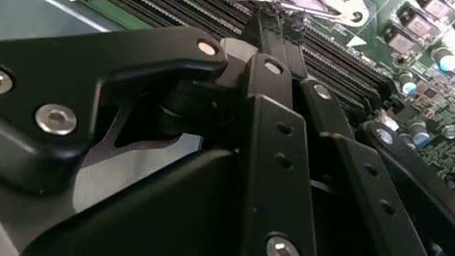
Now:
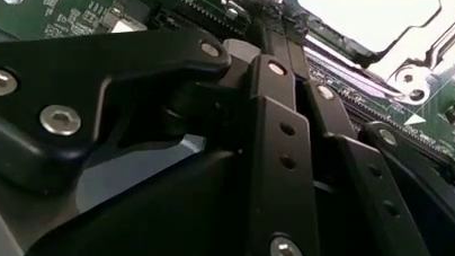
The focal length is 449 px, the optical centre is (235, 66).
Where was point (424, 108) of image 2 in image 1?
[364, 30]
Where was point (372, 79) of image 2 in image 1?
[314, 0]
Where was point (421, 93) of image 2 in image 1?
[360, 15]
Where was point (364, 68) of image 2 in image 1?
out of view
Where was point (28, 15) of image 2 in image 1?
out of view
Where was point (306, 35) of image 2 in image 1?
out of view
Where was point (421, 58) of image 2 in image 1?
out of view
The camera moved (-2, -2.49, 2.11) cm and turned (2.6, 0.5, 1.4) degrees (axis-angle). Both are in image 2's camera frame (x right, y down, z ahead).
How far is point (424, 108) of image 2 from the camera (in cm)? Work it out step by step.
Match in image 1: (364, 30)
Lens distortion: small
Corrected for the turn = (364, 30) rotated by (-2.6, -0.5, -1.4) degrees = (359, 47)
Disparity in x = 359 − 424 = -65 px
Pixels from centre = 359 − 235 = 124 px
Depth = (focal length × move right − pixels from centre × move ahead) ÷ disparity = (449 × (-2) − 124 × 2.11) ÷ (-65) = (-898 − 261.64) ÷ (-65) = -1159.64 ÷ (-65) = 17.8 cm
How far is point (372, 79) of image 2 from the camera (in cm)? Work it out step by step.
Match in image 1: (314, 0)
Lens distortion: small
Corrected for the turn = (314, 0) rotated by (-2.6, -0.5, -1.4) degrees = (308, 19)
Disparity in x = 308 − 372 = -64 px
Pixels from centre = 308 − 235 = 73 px
Depth = (focal length × move right − pixels from centre × move ahead) ÷ disparity = (449 × (-2) − 73 × 2.11) ÷ (-64) = (-898 − 154.03) ÷ (-64) = -1052.03 ÷ (-64) = 16.4 cm
